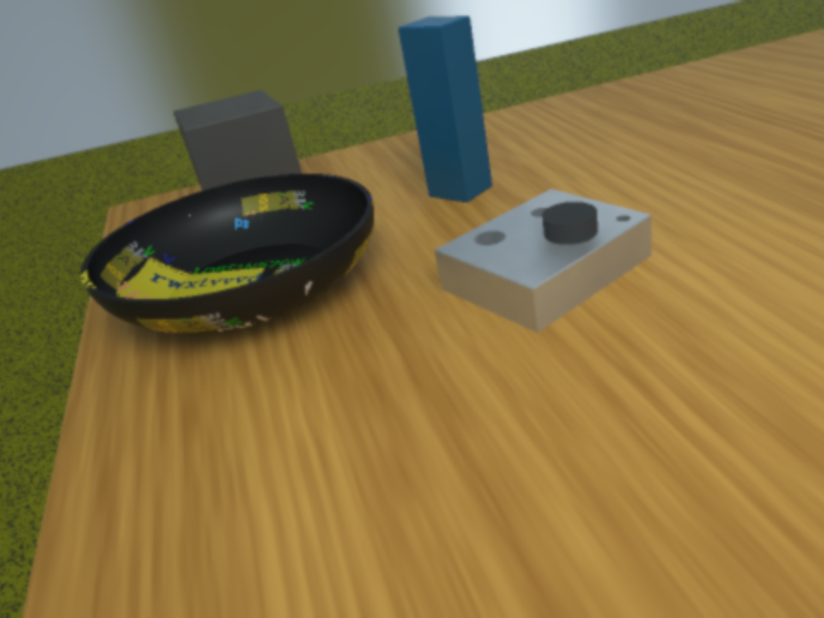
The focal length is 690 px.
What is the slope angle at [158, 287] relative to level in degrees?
31 degrees

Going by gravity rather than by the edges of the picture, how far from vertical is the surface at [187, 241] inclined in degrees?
46 degrees

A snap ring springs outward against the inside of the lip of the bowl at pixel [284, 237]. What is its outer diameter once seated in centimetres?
13.2 cm

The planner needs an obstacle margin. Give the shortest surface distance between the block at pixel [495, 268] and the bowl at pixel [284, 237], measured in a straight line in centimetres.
3.3 cm

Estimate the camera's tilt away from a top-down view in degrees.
60 degrees

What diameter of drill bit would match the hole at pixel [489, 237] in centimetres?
1.5 cm

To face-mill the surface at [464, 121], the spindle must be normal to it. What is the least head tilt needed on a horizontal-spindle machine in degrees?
1 degree

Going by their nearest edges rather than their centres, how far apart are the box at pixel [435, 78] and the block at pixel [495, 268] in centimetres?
6.5 cm

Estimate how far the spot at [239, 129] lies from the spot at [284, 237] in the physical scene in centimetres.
8.8 cm

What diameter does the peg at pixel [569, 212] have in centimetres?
2.5 cm

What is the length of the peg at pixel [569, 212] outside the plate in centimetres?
1.0 cm

